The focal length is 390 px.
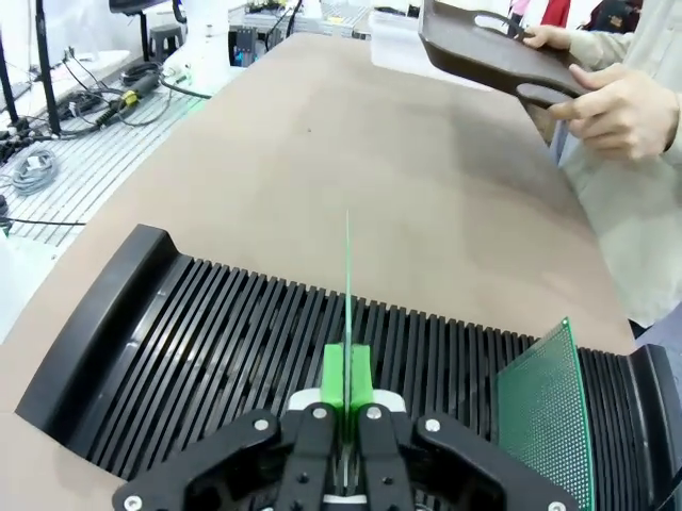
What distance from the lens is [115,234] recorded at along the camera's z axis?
1.081 ft

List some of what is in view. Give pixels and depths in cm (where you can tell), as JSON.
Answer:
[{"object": "held PCB", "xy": [348, 289]}, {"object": "tray handle", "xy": [522, 34], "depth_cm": 54.3}, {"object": "standing PCB", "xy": [544, 410], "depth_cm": 18.9}]

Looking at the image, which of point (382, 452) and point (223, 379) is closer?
point (382, 452)

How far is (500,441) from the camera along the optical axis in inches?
8.52

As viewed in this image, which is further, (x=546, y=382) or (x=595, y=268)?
(x=595, y=268)

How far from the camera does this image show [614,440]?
0.221 meters

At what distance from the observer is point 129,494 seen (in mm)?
68

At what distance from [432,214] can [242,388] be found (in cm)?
27.8

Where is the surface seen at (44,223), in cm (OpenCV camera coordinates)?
(-48.5, -7.1, 48.5)

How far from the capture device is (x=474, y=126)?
609 mm

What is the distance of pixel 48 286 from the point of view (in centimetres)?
27.4

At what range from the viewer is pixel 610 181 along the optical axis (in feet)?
1.448

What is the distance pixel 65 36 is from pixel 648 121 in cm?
128.1

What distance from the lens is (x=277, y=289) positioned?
28.4cm

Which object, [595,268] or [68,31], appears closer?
[595,268]

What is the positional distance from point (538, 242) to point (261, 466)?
1.340 ft

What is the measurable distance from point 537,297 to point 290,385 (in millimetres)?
255

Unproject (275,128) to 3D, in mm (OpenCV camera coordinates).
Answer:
(-92, -194, 505)
